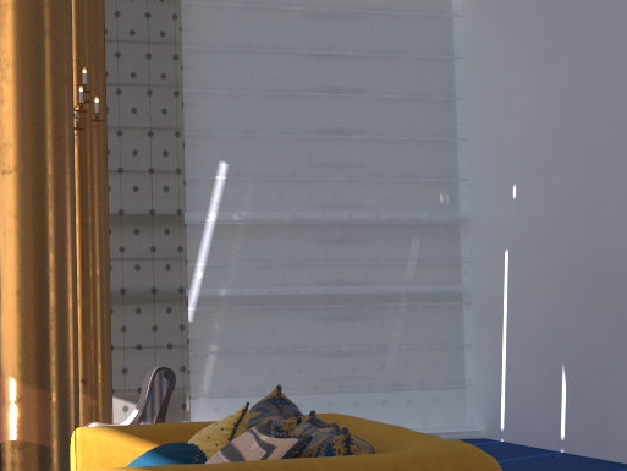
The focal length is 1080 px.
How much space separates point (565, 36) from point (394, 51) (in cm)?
287

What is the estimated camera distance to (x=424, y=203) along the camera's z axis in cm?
1311

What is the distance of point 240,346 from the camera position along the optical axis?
488 inches

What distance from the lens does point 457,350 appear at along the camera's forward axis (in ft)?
42.6

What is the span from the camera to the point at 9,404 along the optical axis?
5.87 metres

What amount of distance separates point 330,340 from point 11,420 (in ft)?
23.1

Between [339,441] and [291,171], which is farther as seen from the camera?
[291,171]

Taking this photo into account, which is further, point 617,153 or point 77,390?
point 617,153

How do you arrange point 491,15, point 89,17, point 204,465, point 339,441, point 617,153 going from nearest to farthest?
point 204,465, point 339,441, point 617,153, point 89,17, point 491,15

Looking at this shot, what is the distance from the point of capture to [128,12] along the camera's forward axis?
12675 mm

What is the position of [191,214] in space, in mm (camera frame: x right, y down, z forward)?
(-1395, -233, 12420)

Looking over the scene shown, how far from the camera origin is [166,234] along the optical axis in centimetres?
1249

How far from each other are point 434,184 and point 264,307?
2580 millimetres

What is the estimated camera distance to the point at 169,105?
12.7m

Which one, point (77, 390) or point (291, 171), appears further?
point (291, 171)

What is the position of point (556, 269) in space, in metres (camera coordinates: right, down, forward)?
(2.45, 0.35, 10.92)

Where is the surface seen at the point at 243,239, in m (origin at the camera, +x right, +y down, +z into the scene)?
(-0.80, 0.05, 12.54)

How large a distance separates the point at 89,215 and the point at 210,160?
234 centimetres

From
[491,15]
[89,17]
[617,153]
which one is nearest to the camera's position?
[617,153]

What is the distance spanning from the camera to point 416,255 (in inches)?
512

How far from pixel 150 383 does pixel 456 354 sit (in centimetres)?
521

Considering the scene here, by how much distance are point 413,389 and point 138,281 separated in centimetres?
347

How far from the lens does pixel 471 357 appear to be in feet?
42.7
